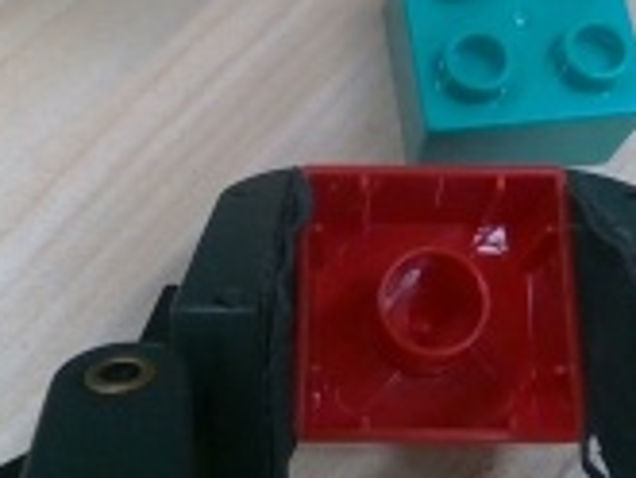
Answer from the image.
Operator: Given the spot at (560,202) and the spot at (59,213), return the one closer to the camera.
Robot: The closer one is the spot at (560,202).
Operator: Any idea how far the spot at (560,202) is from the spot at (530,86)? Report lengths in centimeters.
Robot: Around 2.5cm, point to point.
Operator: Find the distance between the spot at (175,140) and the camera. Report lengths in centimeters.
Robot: Roughly 13.0cm.
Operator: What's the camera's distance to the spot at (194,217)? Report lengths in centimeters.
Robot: It's roughly 12.6cm from the lens.
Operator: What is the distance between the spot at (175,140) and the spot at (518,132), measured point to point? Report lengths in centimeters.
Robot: Around 5.2cm.
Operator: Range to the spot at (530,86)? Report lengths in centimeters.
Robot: It's roughly 11.1cm from the lens.
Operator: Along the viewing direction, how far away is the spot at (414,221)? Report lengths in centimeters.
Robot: The camera is 9.4cm from the spot at (414,221).
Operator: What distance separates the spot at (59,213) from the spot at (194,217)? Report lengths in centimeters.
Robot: I'd say 2.0cm.
